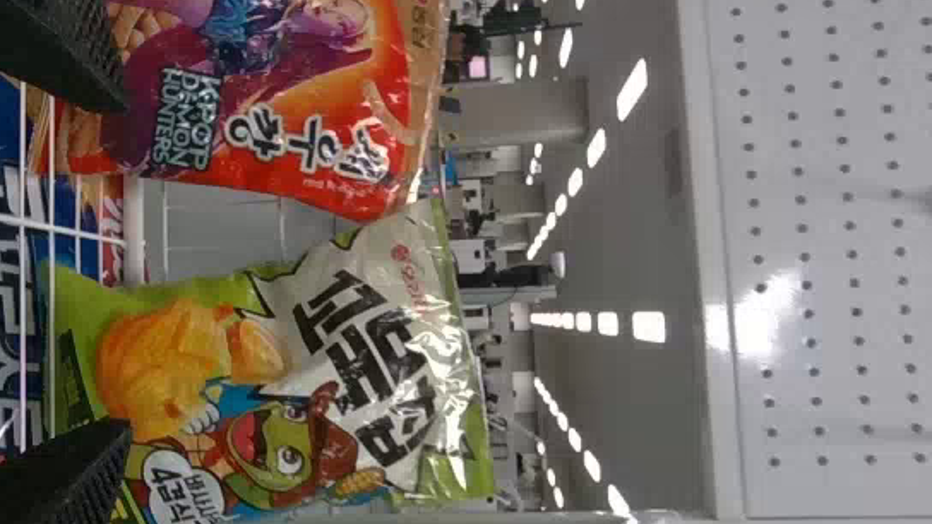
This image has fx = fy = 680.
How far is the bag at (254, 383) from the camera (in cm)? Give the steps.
Actual size ≈ 21.3 cm
Edges: (56, 419), (468, 345)
Size in pixels = √((468 − 56)² + (419 − 345)²) = 419 px
Distance = focal length × actual size ÷ size in pixels = 680 × 21.3 ÷ 419 = 34.6 cm
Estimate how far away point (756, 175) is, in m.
0.377
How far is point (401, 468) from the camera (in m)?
0.346
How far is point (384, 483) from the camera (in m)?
0.343
